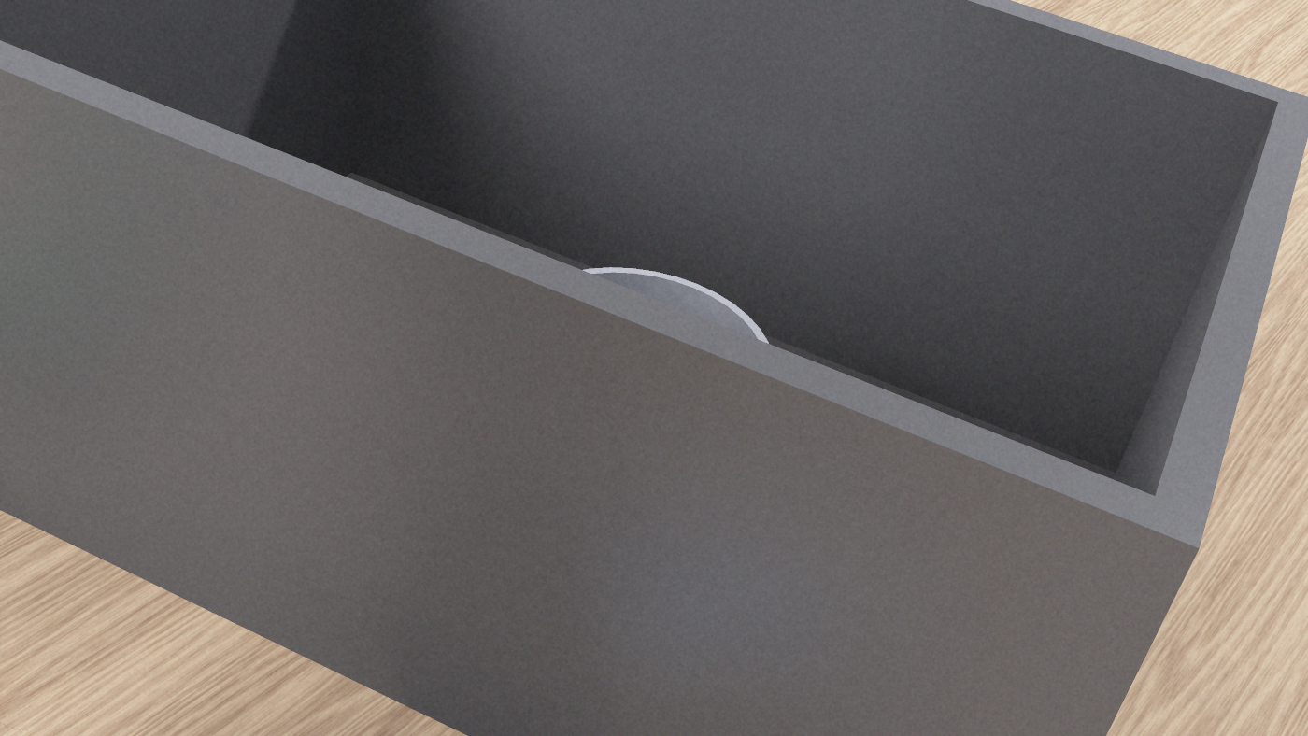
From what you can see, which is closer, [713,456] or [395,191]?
[713,456]

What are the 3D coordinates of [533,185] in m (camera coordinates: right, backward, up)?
(-0.052, -0.694, 0.078)

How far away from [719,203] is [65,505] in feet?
0.913

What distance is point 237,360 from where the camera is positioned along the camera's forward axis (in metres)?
0.453

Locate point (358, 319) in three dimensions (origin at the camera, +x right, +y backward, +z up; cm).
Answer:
(-7.7, -42.5, 1.3)

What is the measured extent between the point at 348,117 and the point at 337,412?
0.294 metres

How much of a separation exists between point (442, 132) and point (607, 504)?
12.59 inches

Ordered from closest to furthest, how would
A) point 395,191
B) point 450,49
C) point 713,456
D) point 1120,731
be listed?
point 713,456 < point 1120,731 < point 450,49 < point 395,191

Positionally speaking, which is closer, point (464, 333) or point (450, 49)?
point (464, 333)

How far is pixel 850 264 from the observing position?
2.126 feet

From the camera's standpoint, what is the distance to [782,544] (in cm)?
40.4

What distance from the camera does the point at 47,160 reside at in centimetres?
44.4

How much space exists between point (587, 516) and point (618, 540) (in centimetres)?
1.0

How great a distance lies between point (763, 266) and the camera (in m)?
0.666

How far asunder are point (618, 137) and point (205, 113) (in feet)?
0.535

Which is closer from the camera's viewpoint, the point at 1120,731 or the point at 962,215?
the point at 1120,731

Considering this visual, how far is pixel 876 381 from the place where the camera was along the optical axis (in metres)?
0.669

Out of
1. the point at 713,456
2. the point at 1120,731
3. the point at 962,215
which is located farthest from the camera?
the point at 962,215

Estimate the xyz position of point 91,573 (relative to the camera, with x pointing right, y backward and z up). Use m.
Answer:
(-0.181, -0.524, -0.066)

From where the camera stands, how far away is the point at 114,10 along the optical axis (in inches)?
21.09

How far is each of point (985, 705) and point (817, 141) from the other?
0.924 ft

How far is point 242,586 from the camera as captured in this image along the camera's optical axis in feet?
1.657

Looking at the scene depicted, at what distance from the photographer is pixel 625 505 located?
0.419 m
